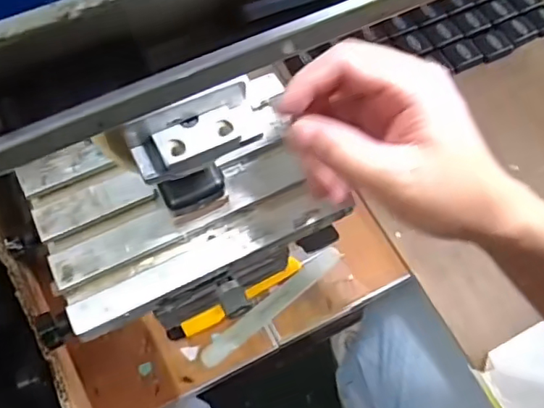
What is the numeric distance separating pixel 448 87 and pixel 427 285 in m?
0.316

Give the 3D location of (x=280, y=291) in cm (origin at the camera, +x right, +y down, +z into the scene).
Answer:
(0.9, 9.0, 55.9)

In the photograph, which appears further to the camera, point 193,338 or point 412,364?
point 412,364

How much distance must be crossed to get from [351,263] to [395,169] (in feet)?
1.025

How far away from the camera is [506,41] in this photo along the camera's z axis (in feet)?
2.252

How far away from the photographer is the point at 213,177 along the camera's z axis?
0.325m

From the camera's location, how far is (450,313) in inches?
21.31

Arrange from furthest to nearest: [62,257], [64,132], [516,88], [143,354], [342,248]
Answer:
[516,88] > [342,248] > [143,354] > [62,257] > [64,132]

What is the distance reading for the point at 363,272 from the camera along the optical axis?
574 millimetres

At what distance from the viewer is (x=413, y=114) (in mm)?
277

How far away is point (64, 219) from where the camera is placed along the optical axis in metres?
0.344

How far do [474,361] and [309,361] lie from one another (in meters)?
0.717

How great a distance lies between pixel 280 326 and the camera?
0.543 metres

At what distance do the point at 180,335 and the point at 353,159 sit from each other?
0.316 m

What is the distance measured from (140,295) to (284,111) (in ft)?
0.459

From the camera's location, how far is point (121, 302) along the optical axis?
1.065ft

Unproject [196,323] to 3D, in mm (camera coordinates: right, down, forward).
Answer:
(-73, 116, 526)

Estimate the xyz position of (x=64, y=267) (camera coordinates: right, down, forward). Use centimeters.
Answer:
(-12.6, 3.9, 33.0)

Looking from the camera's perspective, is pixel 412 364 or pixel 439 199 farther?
pixel 412 364

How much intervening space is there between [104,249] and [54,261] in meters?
0.031

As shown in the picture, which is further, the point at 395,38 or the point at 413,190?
the point at 395,38

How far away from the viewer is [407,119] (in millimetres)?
280

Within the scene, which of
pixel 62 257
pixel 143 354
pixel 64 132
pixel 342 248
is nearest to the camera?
pixel 64 132
